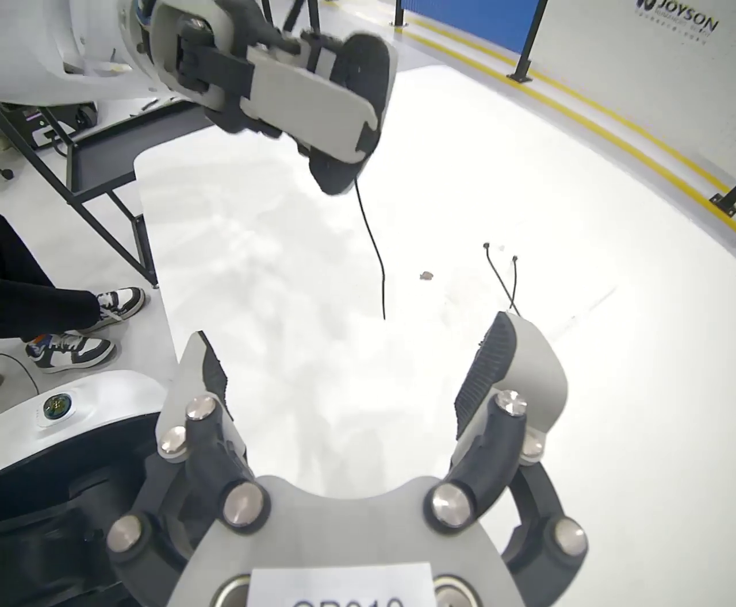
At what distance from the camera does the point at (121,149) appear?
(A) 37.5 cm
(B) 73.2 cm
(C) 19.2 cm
(B) 73.2 cm
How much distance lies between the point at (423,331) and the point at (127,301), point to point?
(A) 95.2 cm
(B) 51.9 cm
(A) 95.2 cm
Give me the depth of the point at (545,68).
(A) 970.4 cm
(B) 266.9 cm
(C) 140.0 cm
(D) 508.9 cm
(C) 140.0 cm
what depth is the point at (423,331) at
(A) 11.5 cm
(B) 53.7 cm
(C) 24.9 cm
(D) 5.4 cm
(C) 24.9 cm
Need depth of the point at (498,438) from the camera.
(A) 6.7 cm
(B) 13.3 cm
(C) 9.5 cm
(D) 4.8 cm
(A) 6.7 cm
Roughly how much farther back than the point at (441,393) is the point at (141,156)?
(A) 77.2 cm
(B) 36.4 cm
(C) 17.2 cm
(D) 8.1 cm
(C) 17.2 cm
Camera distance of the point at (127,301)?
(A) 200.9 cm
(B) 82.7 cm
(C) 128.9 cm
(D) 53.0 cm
(B) 82.7 cm
